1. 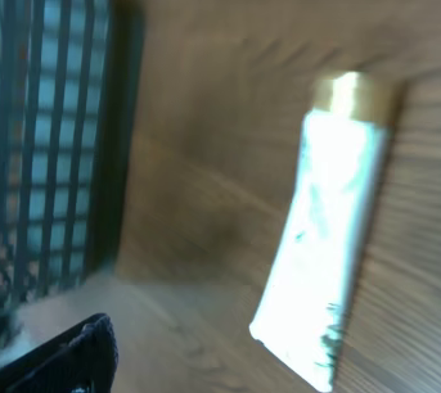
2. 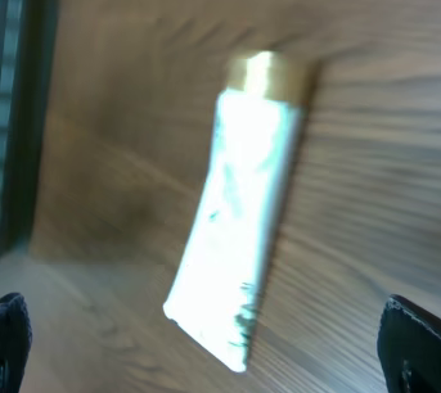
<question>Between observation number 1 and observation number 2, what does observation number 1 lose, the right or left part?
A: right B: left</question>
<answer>A</answer>
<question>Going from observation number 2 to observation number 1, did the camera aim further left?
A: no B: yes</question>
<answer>B</answer>
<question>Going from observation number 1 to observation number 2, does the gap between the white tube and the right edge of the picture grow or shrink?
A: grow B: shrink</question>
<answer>A</answer>
